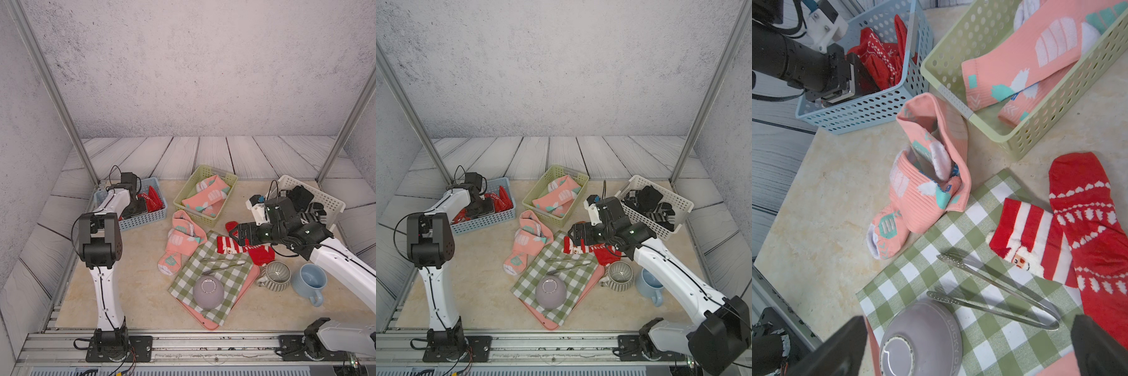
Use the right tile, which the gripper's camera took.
nearer to lens (the checked cloth located at (967,228) / the blue basket located at (856,116)): the checked cloth
farthest of pixel (1079,64) and pixel (975,312): pixel (975,312)
the green basket located at (1018,142) camera distance: 26.9 cm
farthest of pixel (836,59) and pixel (971,363): pixel (836,59)
